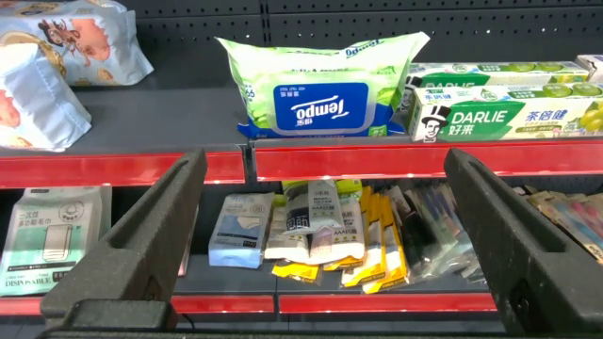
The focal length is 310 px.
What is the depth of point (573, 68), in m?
0.373
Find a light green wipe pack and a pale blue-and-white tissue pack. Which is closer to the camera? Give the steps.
Light green wipe pack: pixel (318, 92), depth ~ 31.4 cm
Pale blue-and-white tissue pack: pixel (243, 219), depth ~ 74.4 cm
Comparison: 31.4 < 74.4
Closer: light green wipe pack
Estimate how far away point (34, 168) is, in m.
0.387
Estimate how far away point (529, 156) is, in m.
0.358
